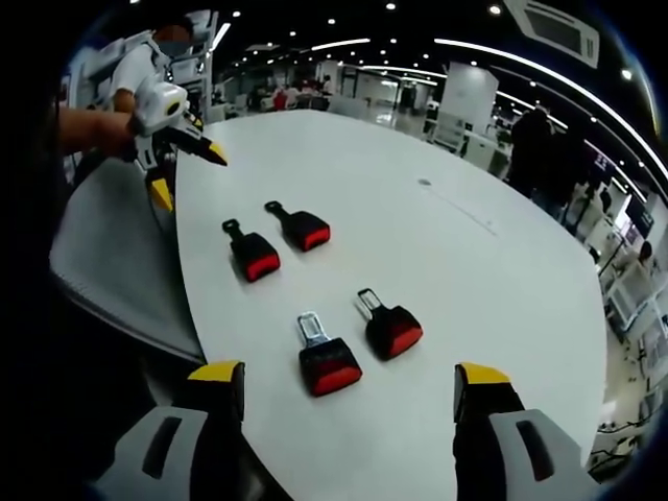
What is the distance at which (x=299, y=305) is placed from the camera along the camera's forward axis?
0.853 feet

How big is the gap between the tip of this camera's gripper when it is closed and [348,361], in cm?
7.3

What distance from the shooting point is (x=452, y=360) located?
22.2 cm

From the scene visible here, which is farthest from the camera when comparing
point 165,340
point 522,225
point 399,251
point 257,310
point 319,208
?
point 522,225

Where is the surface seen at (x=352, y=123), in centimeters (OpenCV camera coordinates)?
(6.5, -82.2, 116.8)

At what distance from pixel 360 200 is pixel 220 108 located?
3.31 meters

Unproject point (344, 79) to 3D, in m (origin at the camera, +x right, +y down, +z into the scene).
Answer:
(0.086, -4.523, 4.251)

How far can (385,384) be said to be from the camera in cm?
20.0

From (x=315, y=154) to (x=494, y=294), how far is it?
0.62 m

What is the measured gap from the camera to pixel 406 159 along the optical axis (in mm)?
728

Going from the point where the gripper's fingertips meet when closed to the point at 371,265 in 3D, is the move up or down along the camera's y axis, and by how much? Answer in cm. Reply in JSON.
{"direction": "up", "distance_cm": 5.2}

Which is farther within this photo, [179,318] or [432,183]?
[432,183]

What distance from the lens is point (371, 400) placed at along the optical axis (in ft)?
0.61

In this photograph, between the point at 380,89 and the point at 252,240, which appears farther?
the point at 380,89

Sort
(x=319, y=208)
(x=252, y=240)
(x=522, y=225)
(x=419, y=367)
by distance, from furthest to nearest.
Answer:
1. (x=522, y=225)
2. (x=319, y=208)
3. (x=252, y=240)
4. (x=419, y=367)

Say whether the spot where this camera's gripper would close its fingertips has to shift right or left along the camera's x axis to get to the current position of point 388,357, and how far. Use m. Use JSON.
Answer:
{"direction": "right", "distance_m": 0.046}

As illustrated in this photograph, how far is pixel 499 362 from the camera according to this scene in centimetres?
21.7

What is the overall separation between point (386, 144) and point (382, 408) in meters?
0.95

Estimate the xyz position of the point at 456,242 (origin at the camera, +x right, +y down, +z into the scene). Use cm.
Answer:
(22.3, -3.2, 38.9)

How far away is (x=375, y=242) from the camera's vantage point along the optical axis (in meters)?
0.36

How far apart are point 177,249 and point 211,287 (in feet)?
0.44

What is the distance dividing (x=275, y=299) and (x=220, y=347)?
0.09 meters

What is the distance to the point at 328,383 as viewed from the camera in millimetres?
177

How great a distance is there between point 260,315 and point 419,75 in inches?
232.12

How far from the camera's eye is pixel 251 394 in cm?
17.7

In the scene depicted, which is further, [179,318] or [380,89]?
[380,89]

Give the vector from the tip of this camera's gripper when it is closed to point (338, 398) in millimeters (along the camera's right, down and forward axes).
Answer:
(-7, 74, 61)
